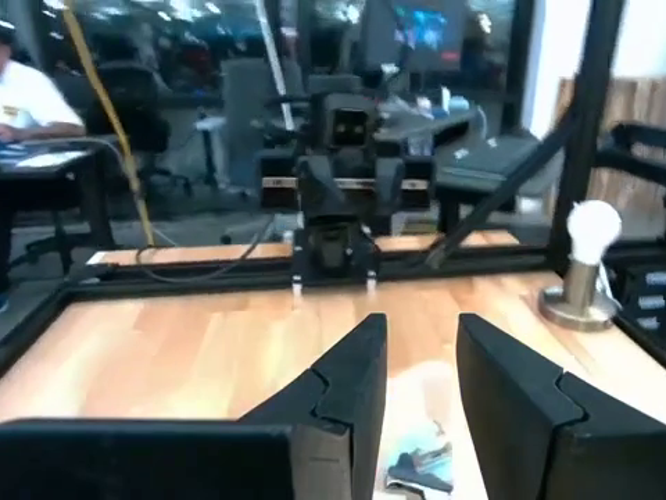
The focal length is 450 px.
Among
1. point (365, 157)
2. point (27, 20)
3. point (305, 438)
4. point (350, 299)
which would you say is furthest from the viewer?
point (27, 20)

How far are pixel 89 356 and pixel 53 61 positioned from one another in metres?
3.092

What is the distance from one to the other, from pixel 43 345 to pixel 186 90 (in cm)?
285.6

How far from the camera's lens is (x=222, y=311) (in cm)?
62.1

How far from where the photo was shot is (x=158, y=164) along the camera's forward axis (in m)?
3.195

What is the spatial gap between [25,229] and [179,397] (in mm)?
2988

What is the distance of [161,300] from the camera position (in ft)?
2.153

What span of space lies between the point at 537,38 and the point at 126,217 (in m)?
2.866

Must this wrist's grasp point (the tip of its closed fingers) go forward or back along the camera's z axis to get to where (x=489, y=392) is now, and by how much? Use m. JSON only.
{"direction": "back", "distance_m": 0.030}

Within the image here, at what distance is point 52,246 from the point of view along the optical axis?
2.847m

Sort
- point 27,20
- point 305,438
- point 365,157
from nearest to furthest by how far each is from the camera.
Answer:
point 305,438 → point 365,157 → point 27,20

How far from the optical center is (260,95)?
2629 mm

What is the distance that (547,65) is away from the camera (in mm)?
2876

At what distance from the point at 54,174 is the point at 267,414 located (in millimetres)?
1940

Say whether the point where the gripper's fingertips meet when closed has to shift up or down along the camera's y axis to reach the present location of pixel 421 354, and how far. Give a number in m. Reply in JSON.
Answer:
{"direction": "down", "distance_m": 0.101}

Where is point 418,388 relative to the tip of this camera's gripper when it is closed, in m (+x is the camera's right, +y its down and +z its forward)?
(0.068, 0.124, 0.352)

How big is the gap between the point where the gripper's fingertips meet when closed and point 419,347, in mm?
438

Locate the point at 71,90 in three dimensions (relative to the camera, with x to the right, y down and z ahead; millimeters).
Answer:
(-1618, -990, 2968)

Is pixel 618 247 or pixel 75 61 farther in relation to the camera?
pixel 75 61

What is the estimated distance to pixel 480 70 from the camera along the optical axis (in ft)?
10.247

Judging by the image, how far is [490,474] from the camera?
7.9 centimetres

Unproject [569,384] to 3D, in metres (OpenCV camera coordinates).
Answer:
(0.037, 0.021, 0.066)

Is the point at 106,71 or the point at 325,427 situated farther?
the point at 106,71

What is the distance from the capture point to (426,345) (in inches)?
20.82

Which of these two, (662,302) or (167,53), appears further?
(167,53)

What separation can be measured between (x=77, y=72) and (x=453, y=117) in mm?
2684

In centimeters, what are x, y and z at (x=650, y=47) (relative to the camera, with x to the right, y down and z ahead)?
(221.8, -141.7, 291.6)
